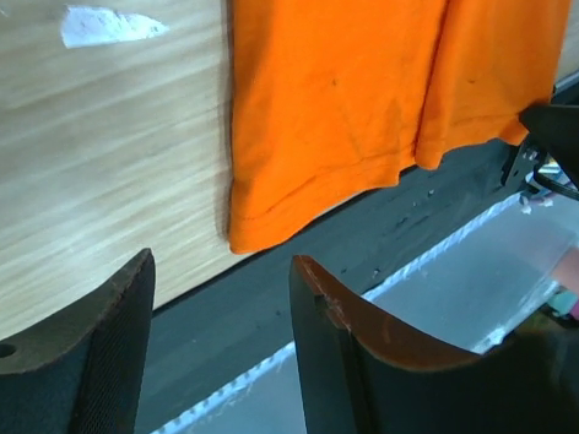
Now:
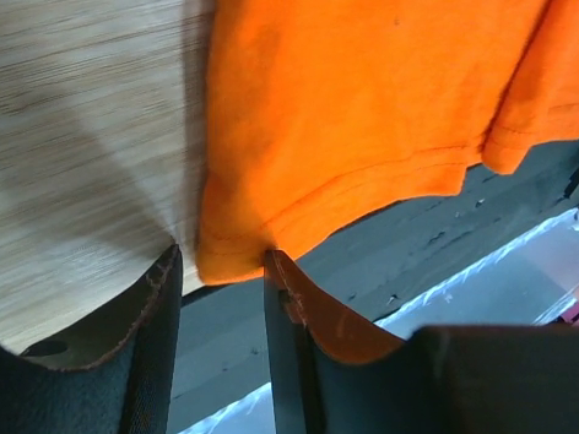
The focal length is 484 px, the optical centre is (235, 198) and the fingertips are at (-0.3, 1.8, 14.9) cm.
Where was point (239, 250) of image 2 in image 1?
[256, 227]
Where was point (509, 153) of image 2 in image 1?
[431, 155]
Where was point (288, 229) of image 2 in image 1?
[284, 214]
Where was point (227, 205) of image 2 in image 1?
[247, 197]
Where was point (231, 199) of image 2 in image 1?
[248, 193]
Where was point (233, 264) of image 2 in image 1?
[253, 237]
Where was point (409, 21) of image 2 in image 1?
[342, 81]
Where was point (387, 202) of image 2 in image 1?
[351, 194]
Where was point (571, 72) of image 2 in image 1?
[462, 98]
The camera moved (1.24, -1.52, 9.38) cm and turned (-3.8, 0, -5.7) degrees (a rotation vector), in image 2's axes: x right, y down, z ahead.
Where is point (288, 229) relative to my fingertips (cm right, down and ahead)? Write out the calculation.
In image 1: (284, 214)
Lens distortion: small
Corrected for the turn = (284, 214) rotated by (3.8, 0, 5.7) degrees = (284, 187)
Disparity in y = 187 - 229 = -42 px
Pixels from centre = 187 - 198 = -11 px
Depth = (focal length * move down - pixels from centre * move ahead) / disparity = (484 * (-1.52) - (-11) * 9.38) / (-42) = (-735.68 - (-103.18)) / (-42) = -632.5 / (-42) = 15.1 cm
Right of the camera = (x - centre x) * depth / focal length = (288 - 235) * 15.1 / 484 = 1.7 cm
Down from the camera = (y - centre y) * depth / focal length = (229 - 198) * 15.1 / 484 = 1.0 cm
Offset = (right, down, depth) - fingertips = (1.7, 1.0, 15.1) - (-0.3, 1.8, 14.9) = (2.0, -0.8, 0.2) cm
Is that point where the fingertips would close? maybe
